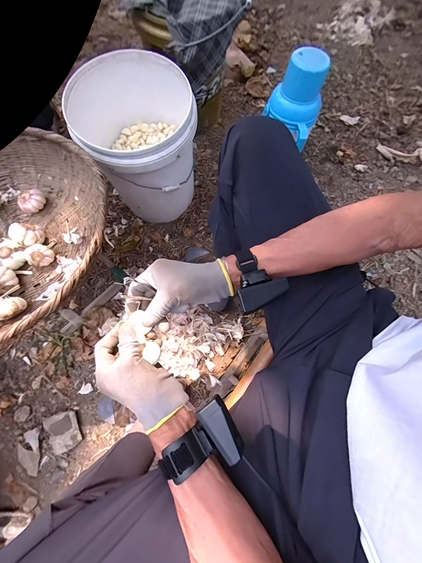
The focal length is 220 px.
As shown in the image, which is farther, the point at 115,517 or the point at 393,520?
the point at 115,517

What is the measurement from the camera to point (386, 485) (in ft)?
0.60

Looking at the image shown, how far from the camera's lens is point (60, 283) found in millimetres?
455

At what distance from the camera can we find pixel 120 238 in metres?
0.85

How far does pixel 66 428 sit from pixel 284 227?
0.79 metres

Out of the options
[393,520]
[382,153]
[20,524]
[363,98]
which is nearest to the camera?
[393,520]

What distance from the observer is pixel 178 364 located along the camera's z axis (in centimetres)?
68.9

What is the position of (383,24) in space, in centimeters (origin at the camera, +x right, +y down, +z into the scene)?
(106.1, -158.1, 138.2)

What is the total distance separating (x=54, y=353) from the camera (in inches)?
27.94

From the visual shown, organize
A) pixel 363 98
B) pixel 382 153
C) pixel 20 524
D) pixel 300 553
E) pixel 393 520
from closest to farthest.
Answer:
1. pixel 393 520
2. pixel 300 553
3. pixel 20 524
4. pixel 382 153
5. pixel 363 98

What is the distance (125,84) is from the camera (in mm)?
642

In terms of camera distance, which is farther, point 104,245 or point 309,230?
point 104,245

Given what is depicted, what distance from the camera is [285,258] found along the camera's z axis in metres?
0.30

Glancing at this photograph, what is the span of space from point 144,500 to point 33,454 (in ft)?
1.90

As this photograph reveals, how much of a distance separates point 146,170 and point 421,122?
4.904 ft

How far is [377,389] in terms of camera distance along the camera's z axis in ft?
0.72

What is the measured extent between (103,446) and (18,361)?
0.38 m

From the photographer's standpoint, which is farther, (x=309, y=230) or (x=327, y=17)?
(x=327, y=17)

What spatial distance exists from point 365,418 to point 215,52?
964mm

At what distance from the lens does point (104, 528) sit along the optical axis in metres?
0.25

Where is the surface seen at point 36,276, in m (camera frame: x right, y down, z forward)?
(-0.367, -0.011, 0.470)

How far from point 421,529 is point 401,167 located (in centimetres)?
131.7

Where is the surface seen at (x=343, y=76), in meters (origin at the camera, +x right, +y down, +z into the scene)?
(0.733, -1.133, 1.243)
